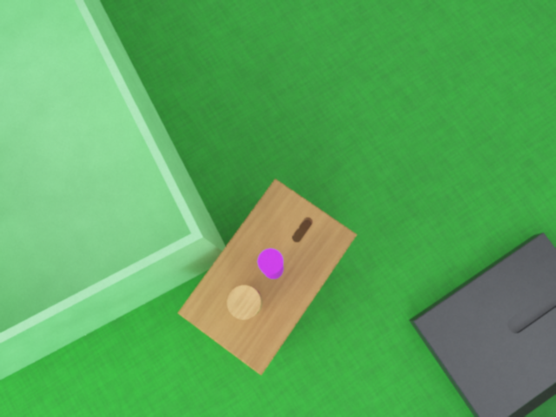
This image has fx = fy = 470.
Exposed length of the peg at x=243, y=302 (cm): 2.4
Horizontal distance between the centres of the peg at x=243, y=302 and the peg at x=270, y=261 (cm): 2.2
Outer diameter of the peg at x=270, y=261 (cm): 1.1
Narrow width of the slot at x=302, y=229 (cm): 0.5
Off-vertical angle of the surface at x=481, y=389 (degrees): 90
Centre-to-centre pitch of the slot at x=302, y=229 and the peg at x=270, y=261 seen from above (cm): 2.6
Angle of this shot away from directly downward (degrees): 11
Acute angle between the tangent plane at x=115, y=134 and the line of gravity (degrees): 90
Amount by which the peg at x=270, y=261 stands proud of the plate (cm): 5.6
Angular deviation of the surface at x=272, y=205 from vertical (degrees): 90
